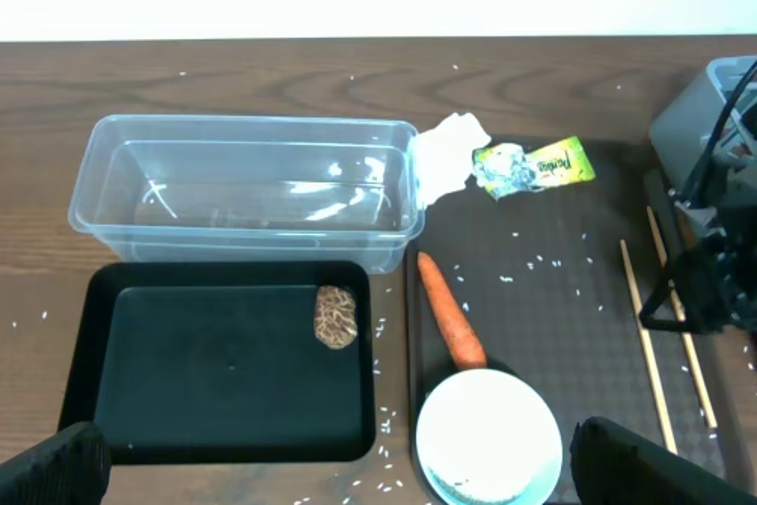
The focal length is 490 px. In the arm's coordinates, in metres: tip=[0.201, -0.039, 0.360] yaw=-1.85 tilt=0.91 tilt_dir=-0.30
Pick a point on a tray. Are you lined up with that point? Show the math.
Tray: pixel (208, 383)
Going straight down, the gripper lands at: (325, 493)
Error right in the picture ≈ -0.115 m
Error up in the picture ≈ 0.095 m
Picture right, in the arm's axes = (cos(yaw), sin(yaw)) = (cos(-1.85), sin(-1.85)) = (-0.276, -0.961)
Picture up, in the arm's axes = (-sin(yaw), cos(yaw)) = (0.961, -0.276)
Move = error right · picture right + error up · picture up = -0.115 · (-0.276, -0.961) + 0.095 · (0.961, -0.276) = (0.123, 0.084) m
Target = tip + move = (0.201, -0.039) + (0.123, 0.084) = (0.324, 0.045) m
Length of the move = √(0.123² + 0.084²) = 0.149 m
Lined up (within 0.02 m)? 0.149 ≥ 0.02, so no
